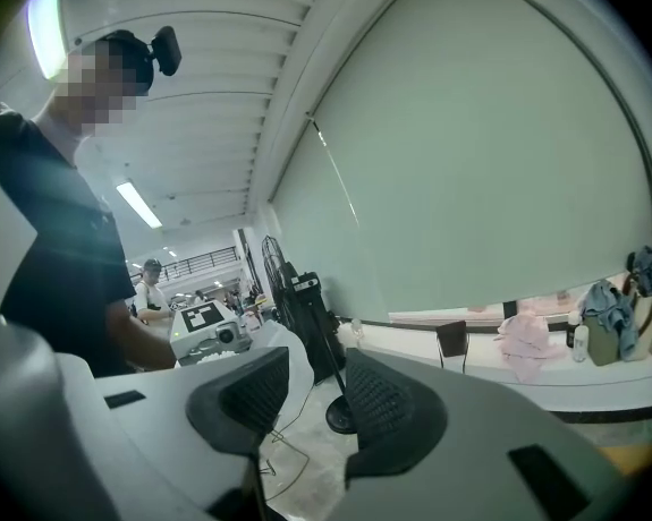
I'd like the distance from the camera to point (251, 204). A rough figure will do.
299 cm

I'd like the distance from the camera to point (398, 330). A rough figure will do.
134 cm

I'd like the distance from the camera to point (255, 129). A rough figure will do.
160 cm

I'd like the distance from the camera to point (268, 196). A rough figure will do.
265 cm

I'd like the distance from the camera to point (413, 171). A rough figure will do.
86 cm

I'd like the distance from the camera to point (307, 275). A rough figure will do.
102 cm

